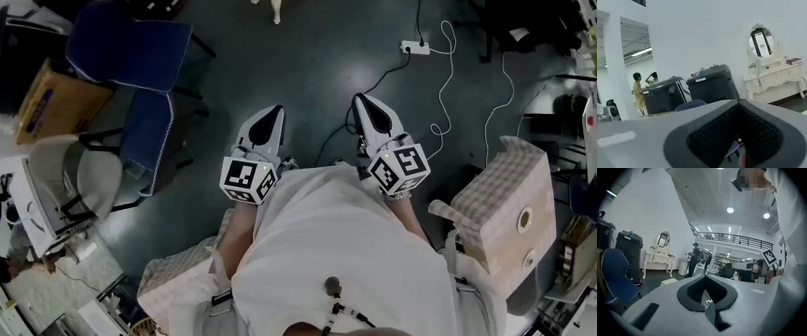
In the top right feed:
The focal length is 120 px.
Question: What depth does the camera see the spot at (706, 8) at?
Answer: Maybe 1.98 meters.

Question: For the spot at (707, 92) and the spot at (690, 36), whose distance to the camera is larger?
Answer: That would be the spot at (690, 36).

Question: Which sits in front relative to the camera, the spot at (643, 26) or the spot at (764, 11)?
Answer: The spot at (764, 11) sits closer.

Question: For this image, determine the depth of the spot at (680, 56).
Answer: I'd estimate 2.41 meters.

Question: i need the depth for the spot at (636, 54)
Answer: Roughly 4.95 meters.

